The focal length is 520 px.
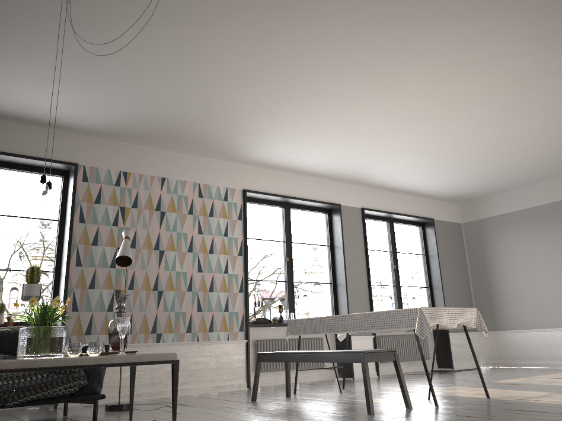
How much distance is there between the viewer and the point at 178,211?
674 centimetres

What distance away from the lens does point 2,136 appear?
18.6ft

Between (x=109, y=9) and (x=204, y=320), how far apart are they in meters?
4.00

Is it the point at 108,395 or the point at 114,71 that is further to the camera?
the point at 108,395

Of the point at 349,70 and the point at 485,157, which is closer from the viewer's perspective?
the point at 349,70

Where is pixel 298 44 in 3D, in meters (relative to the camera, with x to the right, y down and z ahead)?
(0.15, -1.44, 4.46)

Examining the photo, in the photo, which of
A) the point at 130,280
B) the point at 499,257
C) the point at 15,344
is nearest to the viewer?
the point at 15,344

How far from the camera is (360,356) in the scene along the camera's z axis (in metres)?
4.25

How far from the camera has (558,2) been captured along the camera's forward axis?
4.02 metres

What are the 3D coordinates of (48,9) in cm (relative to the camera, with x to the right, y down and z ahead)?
(-175, -151, 385)

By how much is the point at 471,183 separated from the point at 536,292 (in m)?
2.13

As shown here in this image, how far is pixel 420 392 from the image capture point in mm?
5566

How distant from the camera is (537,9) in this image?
161 inches

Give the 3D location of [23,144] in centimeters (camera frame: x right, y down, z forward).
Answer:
(-287, -73, 579)

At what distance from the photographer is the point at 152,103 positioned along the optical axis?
5.46 m

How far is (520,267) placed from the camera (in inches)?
364

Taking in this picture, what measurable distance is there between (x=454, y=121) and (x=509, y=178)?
3049 millimetres

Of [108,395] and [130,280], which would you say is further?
[130,280]

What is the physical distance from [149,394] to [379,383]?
2.87m

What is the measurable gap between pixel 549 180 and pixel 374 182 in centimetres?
304

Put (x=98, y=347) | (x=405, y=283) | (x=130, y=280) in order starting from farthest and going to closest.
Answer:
(x=405, y=283) → (x=130, y=280) → (x=98, y=347)

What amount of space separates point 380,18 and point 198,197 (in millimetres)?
3667

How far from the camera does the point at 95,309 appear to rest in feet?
19.3
